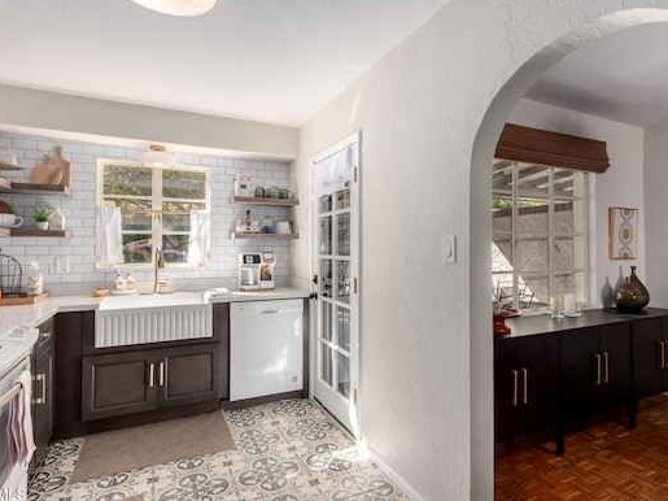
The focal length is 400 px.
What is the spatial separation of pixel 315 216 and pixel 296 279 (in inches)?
32.0

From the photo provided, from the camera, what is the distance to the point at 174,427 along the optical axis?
9.87 feet

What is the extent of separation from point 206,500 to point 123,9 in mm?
2511

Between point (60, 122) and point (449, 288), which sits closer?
point (449, 288)

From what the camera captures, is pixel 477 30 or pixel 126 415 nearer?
pixel 477 30

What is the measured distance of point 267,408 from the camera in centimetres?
334

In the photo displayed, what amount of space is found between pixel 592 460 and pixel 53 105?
4430 mm

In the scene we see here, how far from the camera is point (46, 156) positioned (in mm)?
3215

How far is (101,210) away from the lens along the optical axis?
135 inches

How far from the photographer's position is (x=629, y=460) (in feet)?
8.03

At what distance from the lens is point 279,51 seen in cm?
233

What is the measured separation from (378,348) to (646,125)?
130 inches

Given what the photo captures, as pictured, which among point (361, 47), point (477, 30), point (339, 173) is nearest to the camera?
point (477, 30)

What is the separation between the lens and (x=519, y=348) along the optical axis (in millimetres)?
2348

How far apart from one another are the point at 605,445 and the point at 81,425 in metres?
3.62

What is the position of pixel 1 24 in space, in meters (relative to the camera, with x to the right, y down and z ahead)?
(-1.71, -1.17, 2.10)

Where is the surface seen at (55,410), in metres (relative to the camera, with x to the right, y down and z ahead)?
(-1.89, 1.09, 2.81)

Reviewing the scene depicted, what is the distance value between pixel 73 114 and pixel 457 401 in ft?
10.8

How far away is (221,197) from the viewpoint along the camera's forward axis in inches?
152

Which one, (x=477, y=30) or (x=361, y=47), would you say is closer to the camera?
(x=477, y=30)

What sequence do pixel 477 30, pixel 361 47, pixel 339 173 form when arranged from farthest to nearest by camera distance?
pixel 339 173 → pixel 361 47 → pixel 477 30

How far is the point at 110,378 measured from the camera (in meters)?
2.93

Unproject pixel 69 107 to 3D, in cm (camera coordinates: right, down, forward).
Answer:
(-198, -108, 304)
